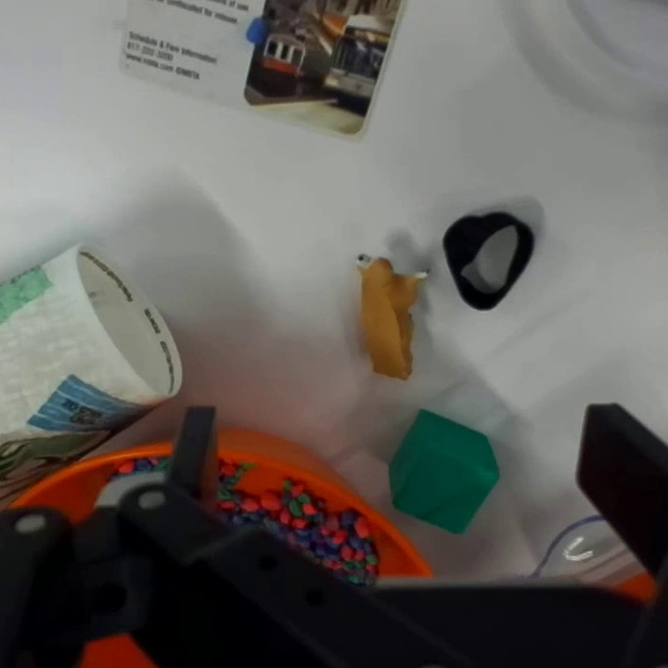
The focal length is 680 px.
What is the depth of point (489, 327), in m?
0.252
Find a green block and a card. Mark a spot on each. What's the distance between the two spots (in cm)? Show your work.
Green block: at (444, 474), depth ≈ 24.6 cm
Card: at (292, 68), depth ≈ 22.5 cm
Difference across the image ≈ 14.9 cm
Depth difference = 24.6 − 22.5 = 2.1 cm
Distance = √(difference across the image² + depth difference²) = √(14.9² + 2.1²) = 15.0 cm
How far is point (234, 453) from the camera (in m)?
0.210
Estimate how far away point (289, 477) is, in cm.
27.5
